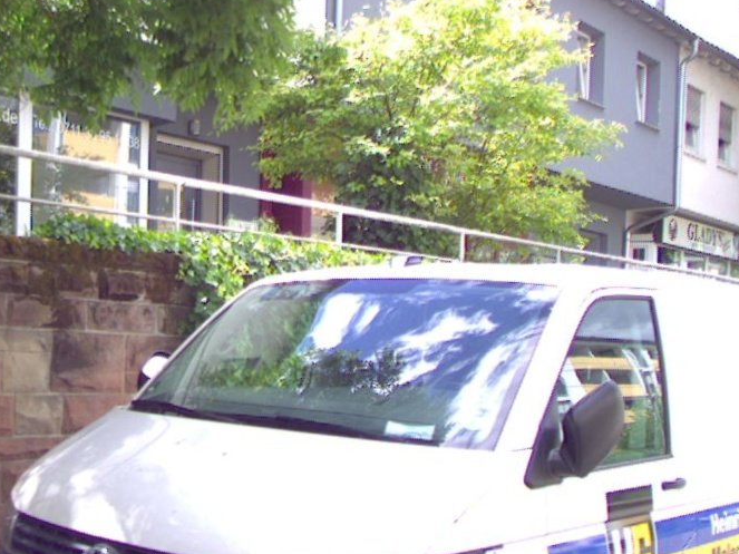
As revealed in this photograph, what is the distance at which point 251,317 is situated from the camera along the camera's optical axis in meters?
4.81

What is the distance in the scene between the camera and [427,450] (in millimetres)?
3443

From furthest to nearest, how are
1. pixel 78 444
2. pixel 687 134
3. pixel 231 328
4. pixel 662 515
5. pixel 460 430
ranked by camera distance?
pixel 687 134, pixel 231 328, pixel 662 515, pixel 78 444, pixel 460 430

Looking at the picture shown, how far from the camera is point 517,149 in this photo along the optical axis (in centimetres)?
990

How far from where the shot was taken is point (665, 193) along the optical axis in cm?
2266

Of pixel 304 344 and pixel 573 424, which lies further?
pixel 304 344

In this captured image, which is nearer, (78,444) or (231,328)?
(78,444)

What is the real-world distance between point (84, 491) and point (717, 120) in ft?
77.2

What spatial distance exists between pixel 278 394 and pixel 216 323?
752 millimetres

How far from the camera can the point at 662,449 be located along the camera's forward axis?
441 centimetres

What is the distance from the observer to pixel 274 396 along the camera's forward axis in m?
4.06

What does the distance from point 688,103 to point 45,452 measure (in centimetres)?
2053

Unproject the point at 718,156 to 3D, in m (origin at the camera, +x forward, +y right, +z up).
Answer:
(25.47, 6.80, 2.27)

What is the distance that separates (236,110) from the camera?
162 inches

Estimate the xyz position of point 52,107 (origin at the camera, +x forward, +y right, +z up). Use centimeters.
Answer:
(453, -131, 69)

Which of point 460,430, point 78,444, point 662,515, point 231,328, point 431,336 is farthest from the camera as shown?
point 431,336

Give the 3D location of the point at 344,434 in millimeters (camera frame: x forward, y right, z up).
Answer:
(3569, -80, -477)

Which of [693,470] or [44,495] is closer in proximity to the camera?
[44,495]

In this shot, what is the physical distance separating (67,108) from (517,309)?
1944mm

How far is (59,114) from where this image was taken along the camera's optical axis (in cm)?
453

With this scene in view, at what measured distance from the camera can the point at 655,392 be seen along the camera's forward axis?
457cm

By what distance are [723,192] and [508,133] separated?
1682 centimetres

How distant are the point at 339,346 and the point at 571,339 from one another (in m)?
1.76
